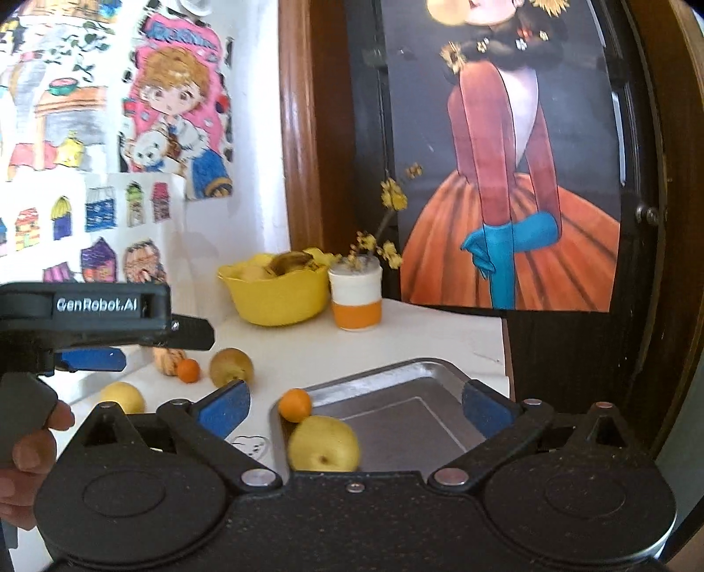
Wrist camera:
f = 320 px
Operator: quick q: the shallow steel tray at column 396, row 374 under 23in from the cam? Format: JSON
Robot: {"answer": true}
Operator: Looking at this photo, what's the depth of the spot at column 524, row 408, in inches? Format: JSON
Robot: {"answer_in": 3.3}
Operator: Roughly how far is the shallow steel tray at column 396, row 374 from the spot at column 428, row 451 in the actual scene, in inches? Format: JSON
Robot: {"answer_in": 4.6}
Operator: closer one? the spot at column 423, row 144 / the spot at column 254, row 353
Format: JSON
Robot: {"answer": "spot at column 254, row 353"}
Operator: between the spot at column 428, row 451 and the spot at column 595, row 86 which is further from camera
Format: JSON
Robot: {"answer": "spot at column 595, row 86"}
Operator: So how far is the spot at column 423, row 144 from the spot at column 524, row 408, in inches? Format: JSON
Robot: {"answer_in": 30.3}
